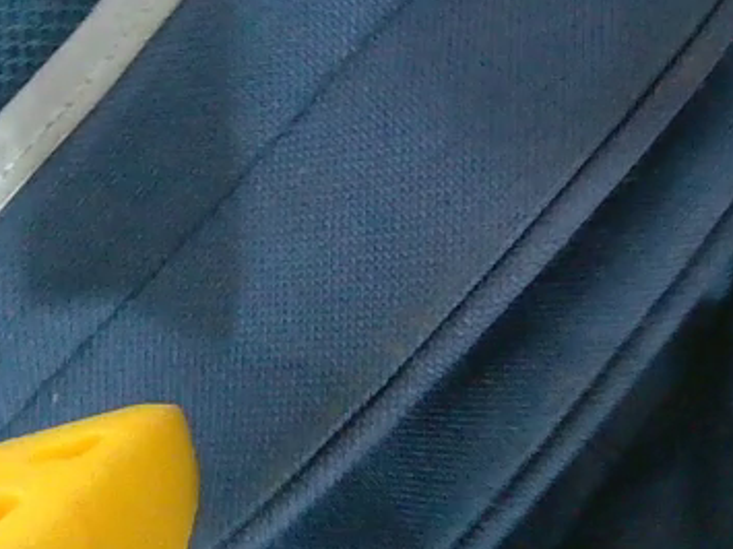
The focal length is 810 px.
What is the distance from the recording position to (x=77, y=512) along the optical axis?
7.6 centimetres

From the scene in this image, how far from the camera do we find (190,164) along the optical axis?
11.1 cm

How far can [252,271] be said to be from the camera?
113 mm

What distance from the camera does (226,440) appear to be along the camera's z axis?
11.6 centimetres

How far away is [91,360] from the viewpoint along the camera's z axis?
11.3cm

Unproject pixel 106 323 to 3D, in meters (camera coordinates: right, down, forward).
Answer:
(-0.034, 0.006, 0.113)

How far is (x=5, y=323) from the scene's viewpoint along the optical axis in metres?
0.11

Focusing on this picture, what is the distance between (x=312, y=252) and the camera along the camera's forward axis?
0.11 metres

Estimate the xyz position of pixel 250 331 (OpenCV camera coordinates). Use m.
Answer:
(-0.015, 0.007, 0.114)

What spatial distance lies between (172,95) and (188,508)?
0.171ft

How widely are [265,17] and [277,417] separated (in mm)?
54

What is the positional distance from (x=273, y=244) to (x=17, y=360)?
35 mm

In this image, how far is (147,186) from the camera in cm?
11.1

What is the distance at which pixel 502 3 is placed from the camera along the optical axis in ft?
0.36

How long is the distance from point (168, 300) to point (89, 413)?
1.8cm

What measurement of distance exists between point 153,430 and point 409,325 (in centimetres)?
3.8

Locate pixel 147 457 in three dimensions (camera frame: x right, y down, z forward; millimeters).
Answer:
(-22, 19, 89)

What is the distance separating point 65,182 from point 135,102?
0.045 feet
